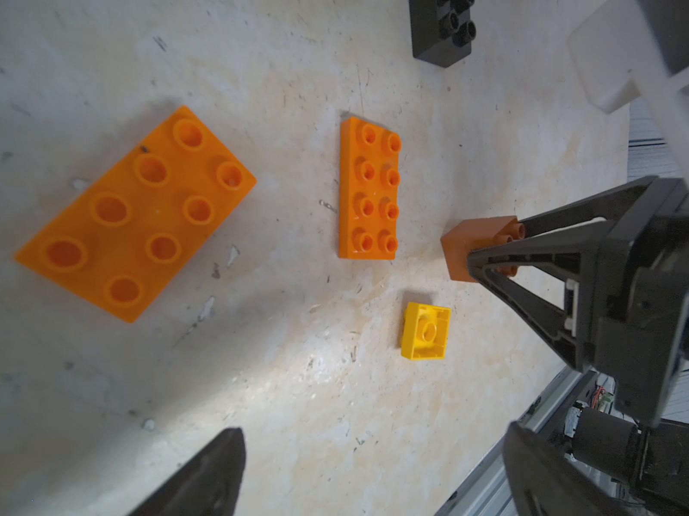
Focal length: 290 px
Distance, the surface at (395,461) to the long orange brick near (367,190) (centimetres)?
About 15.8 centimetres.

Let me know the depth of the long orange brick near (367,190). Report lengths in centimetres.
I'd say 14.6 centimetres.

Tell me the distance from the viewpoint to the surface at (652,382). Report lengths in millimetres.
Somewhere near 94 millimetres.

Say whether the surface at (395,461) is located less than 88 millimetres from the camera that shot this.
no

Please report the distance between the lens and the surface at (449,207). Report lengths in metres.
About 0.196 metres from the camera.

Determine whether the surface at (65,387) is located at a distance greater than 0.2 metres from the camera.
no

